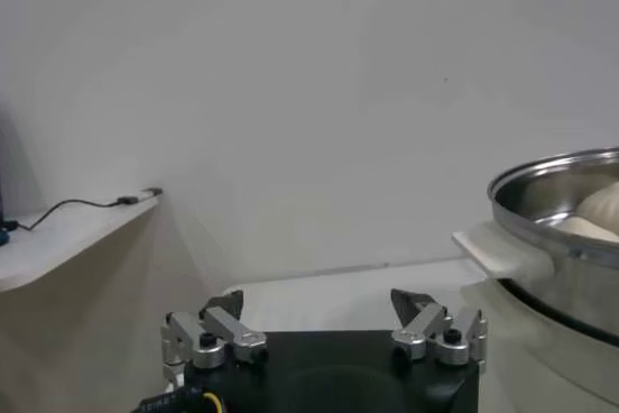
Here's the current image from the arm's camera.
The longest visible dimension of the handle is 7.8 cm.
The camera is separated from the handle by 28.1 cm.
